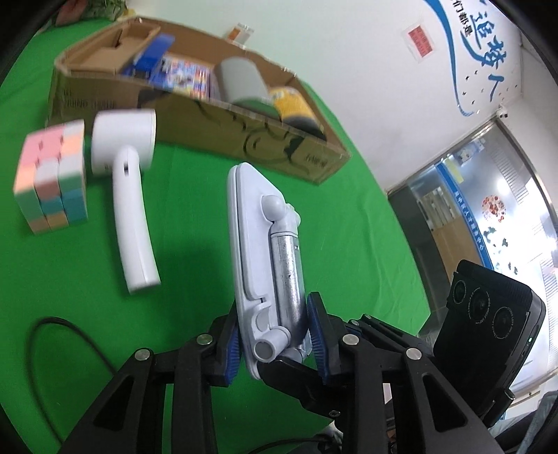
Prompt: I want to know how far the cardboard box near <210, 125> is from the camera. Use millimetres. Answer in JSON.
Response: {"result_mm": 196}

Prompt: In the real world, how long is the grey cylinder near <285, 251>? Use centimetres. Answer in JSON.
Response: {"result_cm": 5.8}

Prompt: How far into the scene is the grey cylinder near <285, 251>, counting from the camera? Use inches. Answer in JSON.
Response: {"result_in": 4.2}

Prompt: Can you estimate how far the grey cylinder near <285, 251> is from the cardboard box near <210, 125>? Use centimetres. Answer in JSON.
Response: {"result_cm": 17.5}

